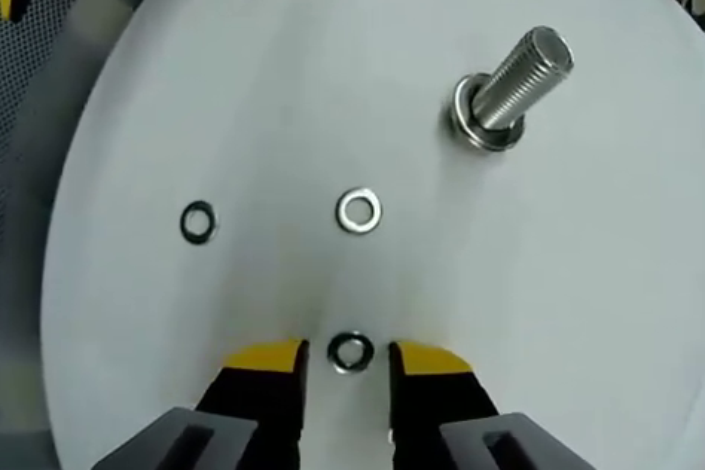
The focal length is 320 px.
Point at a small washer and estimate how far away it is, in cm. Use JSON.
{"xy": [359, 228], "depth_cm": 12.8}
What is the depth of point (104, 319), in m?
0.125
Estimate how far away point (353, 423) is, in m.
0.116
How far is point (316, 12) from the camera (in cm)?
14.6
